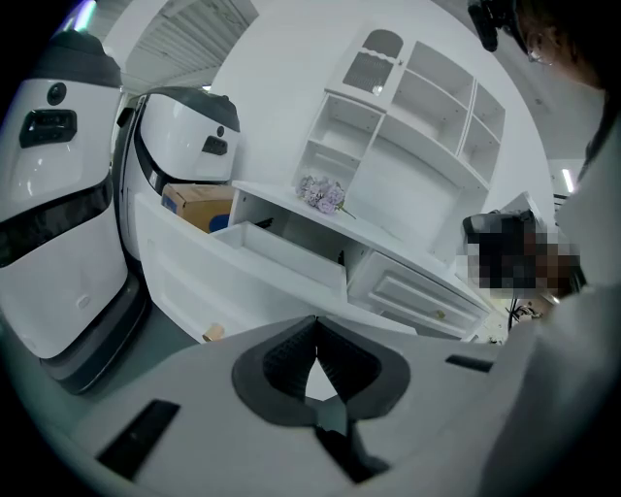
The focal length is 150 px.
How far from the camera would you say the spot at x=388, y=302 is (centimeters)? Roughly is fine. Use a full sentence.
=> The spot at x=388, y=302 has a depth from the camera of 37 cm.
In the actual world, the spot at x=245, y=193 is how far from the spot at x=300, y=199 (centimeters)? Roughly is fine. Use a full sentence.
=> The segment joining the spot at x=245, y=193 and the spot at x=300, y=199 has a length of 16 cm.
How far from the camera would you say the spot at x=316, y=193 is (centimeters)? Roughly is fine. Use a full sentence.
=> The spot at x=316, y=193 lies at roughly 39 cm from the camera.
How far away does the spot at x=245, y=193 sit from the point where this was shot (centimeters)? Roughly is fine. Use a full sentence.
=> Looking through the camera, the spot at x=245, y=193 is about 38 cm away.
